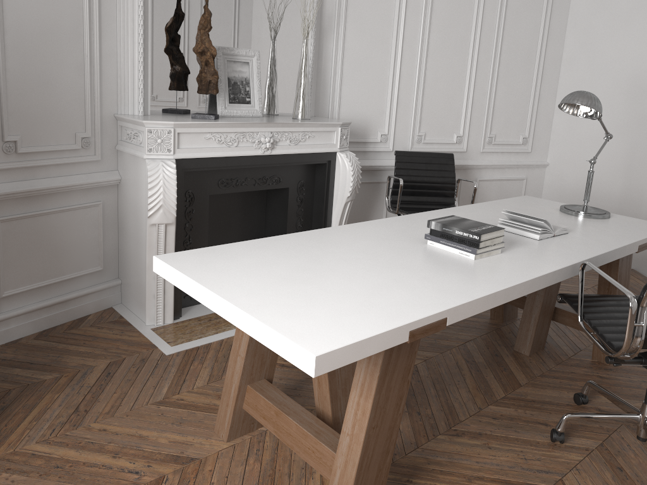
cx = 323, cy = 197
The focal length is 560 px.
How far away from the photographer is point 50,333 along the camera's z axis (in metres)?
2.97

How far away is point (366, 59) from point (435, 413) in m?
2.70

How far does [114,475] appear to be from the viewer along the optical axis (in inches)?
77.2

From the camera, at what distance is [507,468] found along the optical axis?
84.1 inches

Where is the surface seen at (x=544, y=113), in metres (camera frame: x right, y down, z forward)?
(2.05, -0.78, 5.16)

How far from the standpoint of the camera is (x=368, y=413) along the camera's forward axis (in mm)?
1682

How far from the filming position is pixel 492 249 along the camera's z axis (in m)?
2.29

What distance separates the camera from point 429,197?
432 cm

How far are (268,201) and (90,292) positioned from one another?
4.30 ft

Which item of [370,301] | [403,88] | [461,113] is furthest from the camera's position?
[461,113]

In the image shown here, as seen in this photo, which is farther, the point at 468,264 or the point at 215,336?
the point at 215,336

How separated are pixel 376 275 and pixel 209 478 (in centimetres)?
93

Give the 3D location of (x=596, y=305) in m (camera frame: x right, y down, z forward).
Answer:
(1.16, 0.46, 2.37)

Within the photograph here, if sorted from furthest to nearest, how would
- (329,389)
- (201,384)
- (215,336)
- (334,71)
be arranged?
(334,71) → (215,336) → (201,384) → (329,389)

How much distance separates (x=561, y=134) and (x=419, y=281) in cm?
386

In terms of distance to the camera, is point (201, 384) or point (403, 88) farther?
point (403, 88)

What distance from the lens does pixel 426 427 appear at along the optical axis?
236 cm

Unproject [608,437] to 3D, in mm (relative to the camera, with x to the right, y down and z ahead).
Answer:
(1212, 1023, 2373)

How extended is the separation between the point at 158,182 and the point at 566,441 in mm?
2235

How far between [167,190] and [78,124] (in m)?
0.62

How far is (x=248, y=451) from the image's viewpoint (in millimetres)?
2160

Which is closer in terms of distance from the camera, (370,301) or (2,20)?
(370,301)

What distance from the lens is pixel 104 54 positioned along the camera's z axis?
306 cm
